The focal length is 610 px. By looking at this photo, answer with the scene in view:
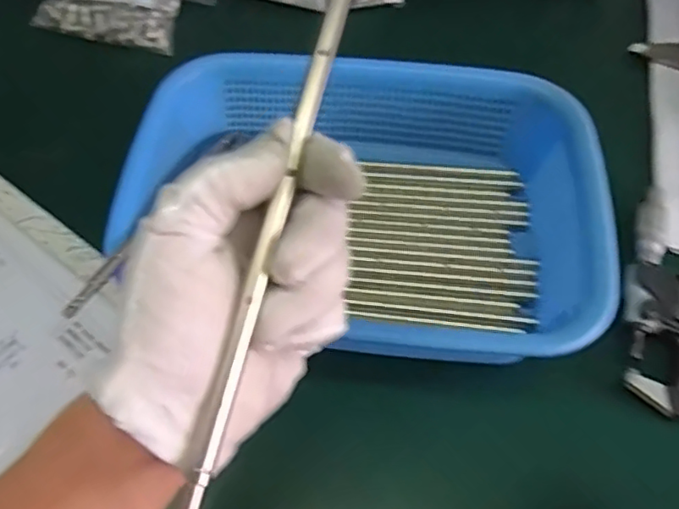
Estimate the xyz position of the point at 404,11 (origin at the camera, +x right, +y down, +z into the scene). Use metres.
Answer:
(0.059, -0.227, 0.581)

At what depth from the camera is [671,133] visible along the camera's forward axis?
0.494m

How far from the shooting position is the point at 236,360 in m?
0.195

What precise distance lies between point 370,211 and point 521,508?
0.212 m

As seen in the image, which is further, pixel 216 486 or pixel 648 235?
pixel 648 235

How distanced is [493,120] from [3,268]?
1.195 ft

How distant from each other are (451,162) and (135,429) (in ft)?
1.171

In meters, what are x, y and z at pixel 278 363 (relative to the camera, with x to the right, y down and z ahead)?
(-0.022, 0.039, 0.216)

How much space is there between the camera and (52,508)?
20.4 cm

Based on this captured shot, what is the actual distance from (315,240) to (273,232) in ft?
0.046

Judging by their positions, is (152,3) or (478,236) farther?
(152,3)

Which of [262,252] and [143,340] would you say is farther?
[262,252]

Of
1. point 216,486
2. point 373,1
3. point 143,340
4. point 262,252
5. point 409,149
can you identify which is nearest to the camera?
point 143,340

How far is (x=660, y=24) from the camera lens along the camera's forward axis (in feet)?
1.807

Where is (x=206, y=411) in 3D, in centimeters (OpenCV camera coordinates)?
(-4.3, 5.0, 19.2)

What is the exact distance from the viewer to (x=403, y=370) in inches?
15.49

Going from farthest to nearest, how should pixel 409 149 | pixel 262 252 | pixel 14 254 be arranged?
pixel 409 149 → pixel 14 254 → pixel 262 252

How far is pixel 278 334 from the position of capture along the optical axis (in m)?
0.206

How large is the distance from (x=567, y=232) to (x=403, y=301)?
0.364ft

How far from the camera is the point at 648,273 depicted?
414mm

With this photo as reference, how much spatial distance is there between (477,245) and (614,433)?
14.1 cm

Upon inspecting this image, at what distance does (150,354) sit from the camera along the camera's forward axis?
0.177 m

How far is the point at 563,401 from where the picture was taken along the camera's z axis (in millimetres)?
394
